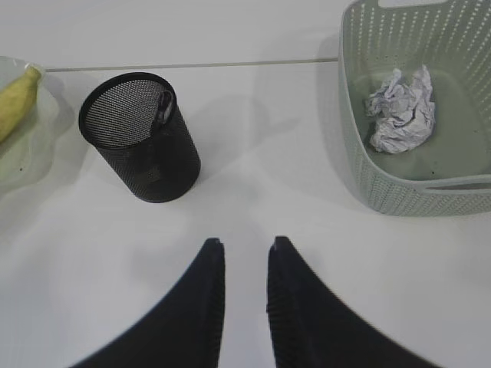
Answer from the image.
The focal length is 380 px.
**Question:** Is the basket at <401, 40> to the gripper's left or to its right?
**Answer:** Right.

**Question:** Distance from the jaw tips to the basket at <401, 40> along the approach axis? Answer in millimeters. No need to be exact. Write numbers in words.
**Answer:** Three hundred fifteen millimetres.

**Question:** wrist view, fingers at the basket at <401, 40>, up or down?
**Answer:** Up.

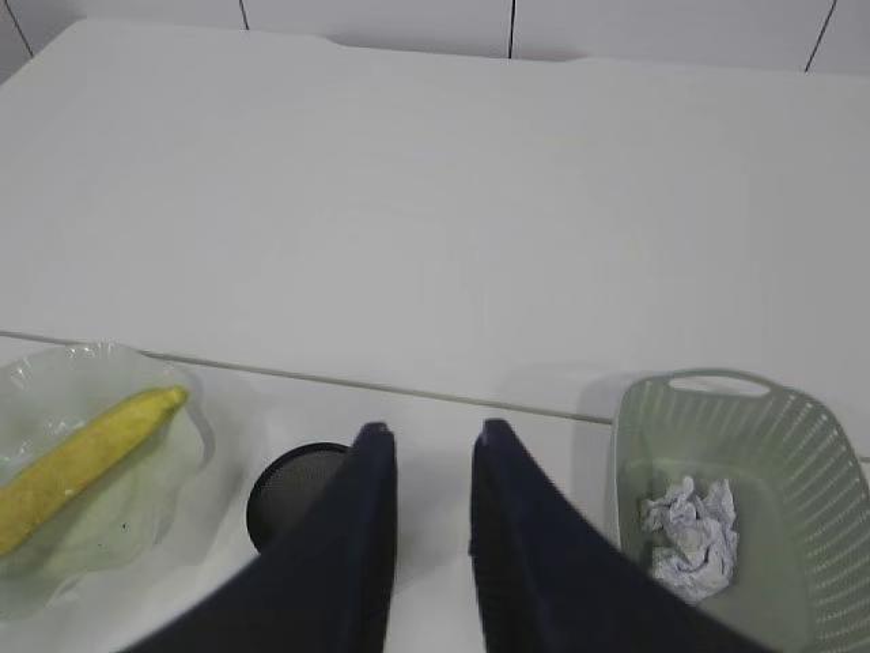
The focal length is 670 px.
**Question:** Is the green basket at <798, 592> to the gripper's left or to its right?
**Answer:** Right.

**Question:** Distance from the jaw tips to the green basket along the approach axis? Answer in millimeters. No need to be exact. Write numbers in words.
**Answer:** Two hundred twenty-six millimetres.

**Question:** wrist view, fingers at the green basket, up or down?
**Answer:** Down.

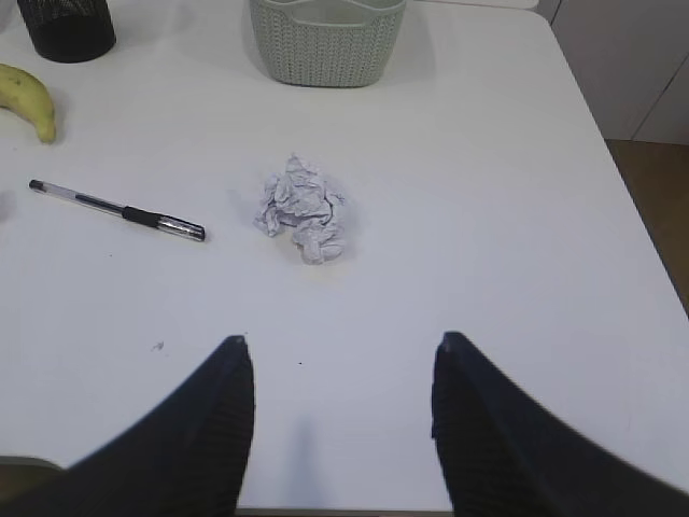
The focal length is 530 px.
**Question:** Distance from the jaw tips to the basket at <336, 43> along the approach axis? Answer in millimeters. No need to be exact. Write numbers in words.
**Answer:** Four hundred twenty-eight millimetres.

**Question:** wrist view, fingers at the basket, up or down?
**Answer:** Up.

